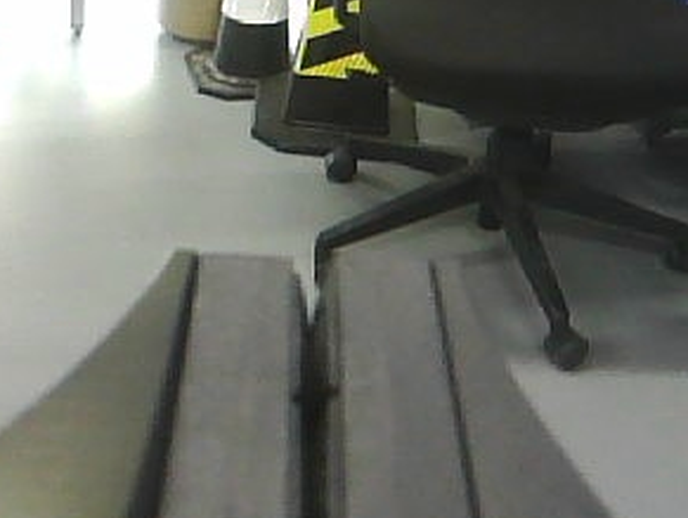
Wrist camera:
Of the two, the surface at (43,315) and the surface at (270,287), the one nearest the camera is the surface at (270,287).
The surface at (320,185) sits 208 cm from the camera.
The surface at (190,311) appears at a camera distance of 10 cm.
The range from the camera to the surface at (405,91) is 153 cm.
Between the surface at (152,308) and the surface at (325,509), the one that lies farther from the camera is the surface at (152,308).
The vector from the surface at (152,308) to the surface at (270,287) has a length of 1 cm.
